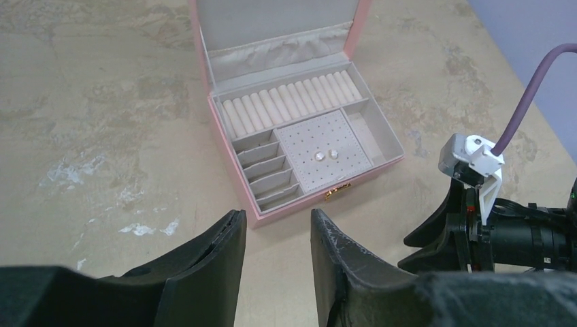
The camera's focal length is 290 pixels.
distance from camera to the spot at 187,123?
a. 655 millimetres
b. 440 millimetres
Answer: b
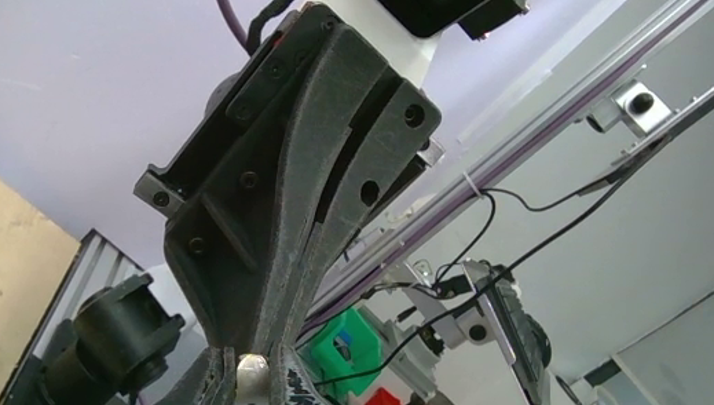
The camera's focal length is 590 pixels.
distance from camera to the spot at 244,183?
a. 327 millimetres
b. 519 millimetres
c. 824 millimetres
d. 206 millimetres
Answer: d
